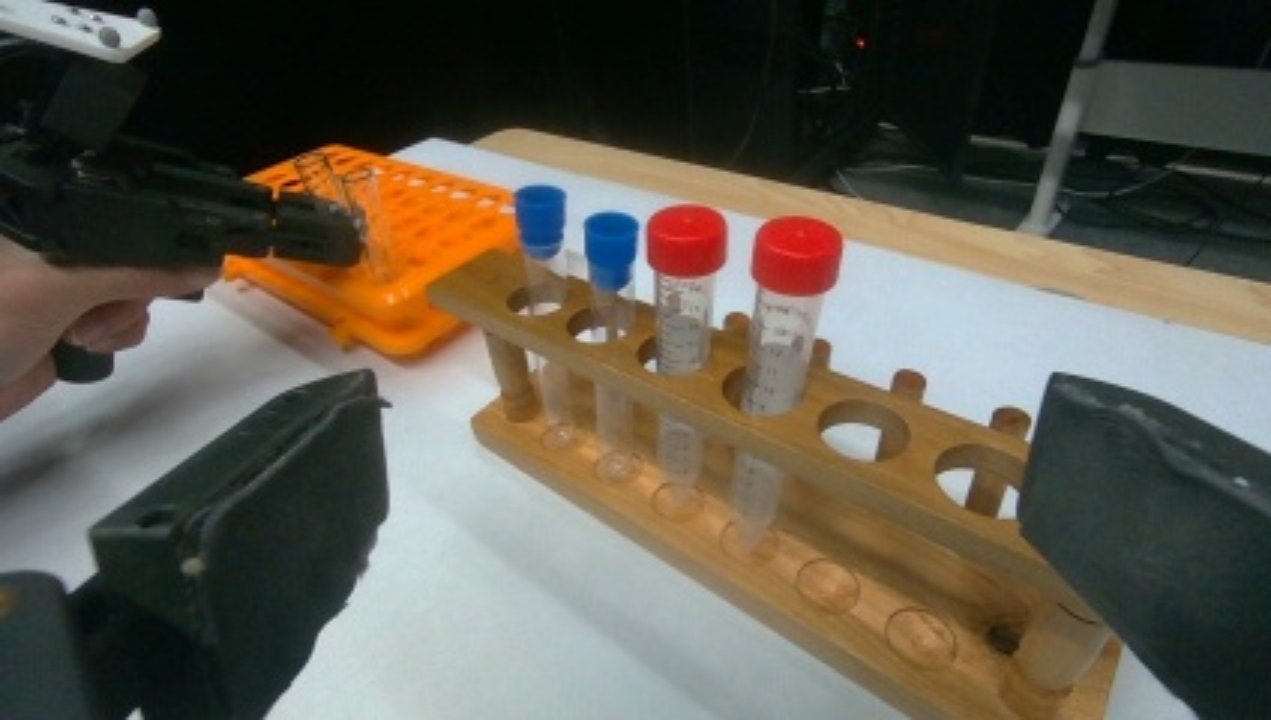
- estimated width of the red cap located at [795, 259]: 2.0 cm
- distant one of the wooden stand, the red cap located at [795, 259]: the wooden stand
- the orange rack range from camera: 38.5 cm
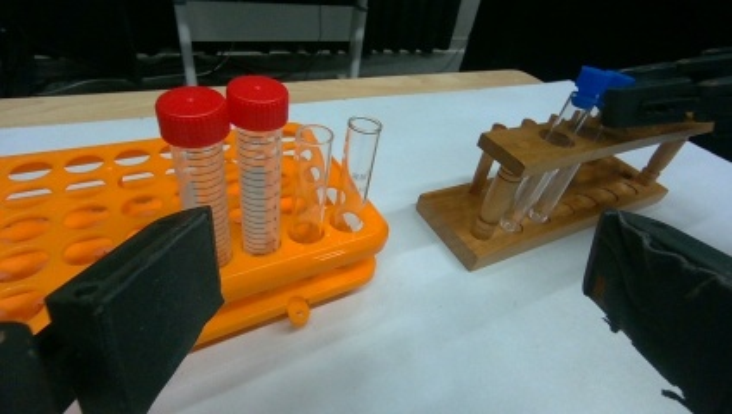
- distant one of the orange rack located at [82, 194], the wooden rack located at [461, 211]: the wooden rack
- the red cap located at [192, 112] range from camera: 11.1 cm
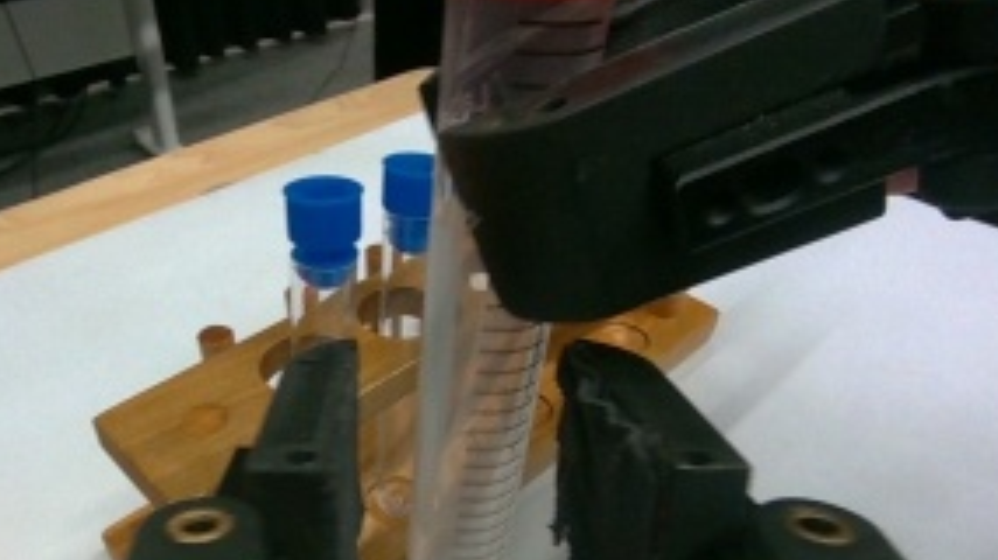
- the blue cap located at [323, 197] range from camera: 15.4 cm
